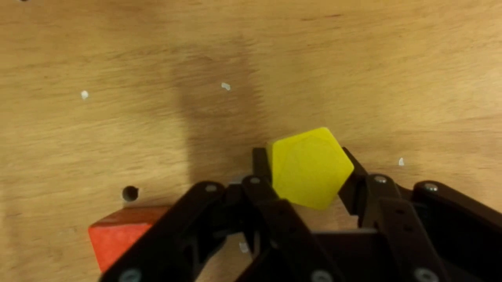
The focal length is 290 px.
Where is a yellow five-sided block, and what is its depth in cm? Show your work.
Position in the image: (313, 160)
Endpoints: (300, 133), (323, 209)
Apparent size = sqrt((323 - 300)^2 + (209 - 133)^2) = 79 px
Real size ≈ 3.9 cm
Distance from the camera = focal length * real size / apparent size = 290 * 3.9 / 79 = 14.3 cm
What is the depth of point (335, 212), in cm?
17.9
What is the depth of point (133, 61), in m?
0.171
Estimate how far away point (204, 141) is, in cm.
17.4
